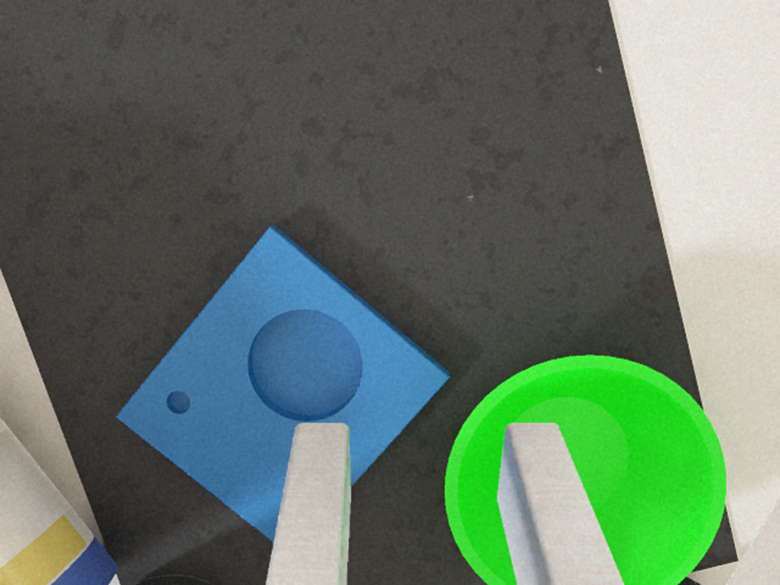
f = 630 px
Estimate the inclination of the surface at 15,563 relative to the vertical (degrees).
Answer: 29 deg
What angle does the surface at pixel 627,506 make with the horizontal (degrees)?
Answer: 52 deg
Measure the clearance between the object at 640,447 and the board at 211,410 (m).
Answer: 0.019 metres
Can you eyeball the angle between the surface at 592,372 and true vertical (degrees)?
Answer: 31 deg
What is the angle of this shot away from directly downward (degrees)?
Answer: 9 deg
